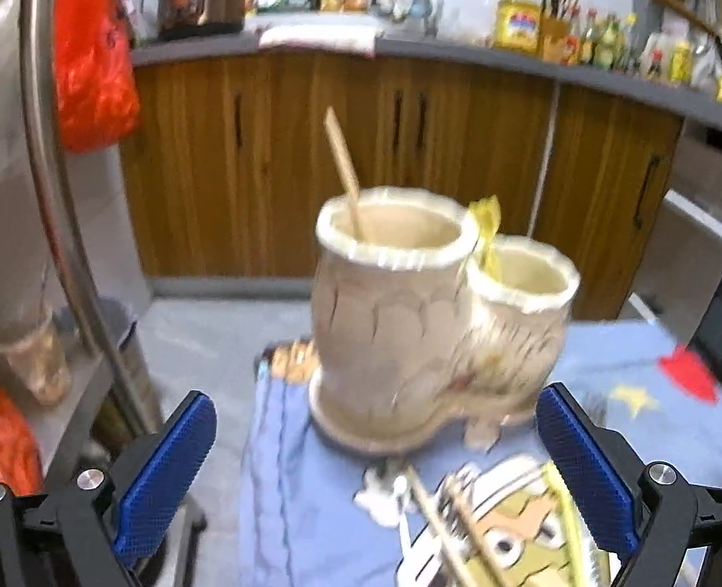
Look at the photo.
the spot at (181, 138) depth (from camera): 0.929 m
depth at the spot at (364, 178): 1.031 m
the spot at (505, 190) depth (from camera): 1.061 m
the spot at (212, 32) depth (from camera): 0.870 m
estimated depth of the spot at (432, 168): 1.021 m
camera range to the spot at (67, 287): 0.325 m
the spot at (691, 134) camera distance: 0.492 m
